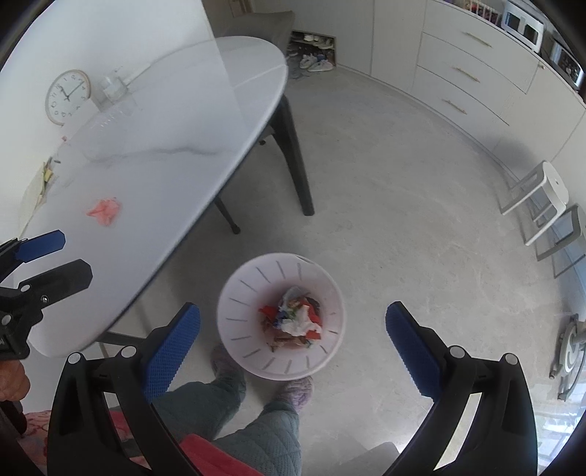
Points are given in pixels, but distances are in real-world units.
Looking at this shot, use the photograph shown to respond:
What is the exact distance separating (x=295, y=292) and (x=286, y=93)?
1.62m

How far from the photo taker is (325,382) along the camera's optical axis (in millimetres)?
794

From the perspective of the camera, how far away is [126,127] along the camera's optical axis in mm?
396

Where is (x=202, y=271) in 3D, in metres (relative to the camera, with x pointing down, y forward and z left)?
(0.147, 1.039, 0.439)

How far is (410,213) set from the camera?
3.373ft

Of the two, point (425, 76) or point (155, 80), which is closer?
point (155, 80)

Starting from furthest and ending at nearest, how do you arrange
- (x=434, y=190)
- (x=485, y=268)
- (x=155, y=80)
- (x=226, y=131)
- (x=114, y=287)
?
1. (x=434, y=190)
2. (x=485, y=268)
3. (x=155, y=80)
4. (x=226, y=131)
5. (x=114, y=287)

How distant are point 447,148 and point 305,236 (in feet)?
3.79

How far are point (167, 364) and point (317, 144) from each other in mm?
1362

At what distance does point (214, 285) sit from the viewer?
1006 millimetres

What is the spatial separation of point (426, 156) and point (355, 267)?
86.3 cm

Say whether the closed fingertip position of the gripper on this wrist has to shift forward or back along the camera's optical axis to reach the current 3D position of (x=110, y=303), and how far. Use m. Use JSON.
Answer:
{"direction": "forward", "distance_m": 0.095}

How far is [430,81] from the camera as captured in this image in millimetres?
1102

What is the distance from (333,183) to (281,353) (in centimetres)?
88.4

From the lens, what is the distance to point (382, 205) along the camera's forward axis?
3.487 ft

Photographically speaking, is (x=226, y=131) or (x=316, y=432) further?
(x=316, y=432)

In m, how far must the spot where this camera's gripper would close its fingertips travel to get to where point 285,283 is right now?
0.47

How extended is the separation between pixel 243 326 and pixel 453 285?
37.61 inches

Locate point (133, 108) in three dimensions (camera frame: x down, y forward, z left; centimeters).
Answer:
(-37.6, 43.8, 45.1)

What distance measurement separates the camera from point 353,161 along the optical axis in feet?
3.89

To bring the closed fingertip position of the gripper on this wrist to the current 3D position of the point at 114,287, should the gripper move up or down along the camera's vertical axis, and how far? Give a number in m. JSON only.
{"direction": "down", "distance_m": 0.026}

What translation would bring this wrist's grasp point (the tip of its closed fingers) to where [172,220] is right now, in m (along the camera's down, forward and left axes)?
(-0.063, 0.127, 0.151)

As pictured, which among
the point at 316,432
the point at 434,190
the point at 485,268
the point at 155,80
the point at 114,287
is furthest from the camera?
the point at 434,190

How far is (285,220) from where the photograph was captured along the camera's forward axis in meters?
1.09

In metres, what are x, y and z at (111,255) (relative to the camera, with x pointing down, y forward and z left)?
(0.021, 0.251, 0.262)

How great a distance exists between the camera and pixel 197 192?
267 mm

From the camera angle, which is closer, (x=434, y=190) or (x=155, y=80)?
(x=155, y=80)
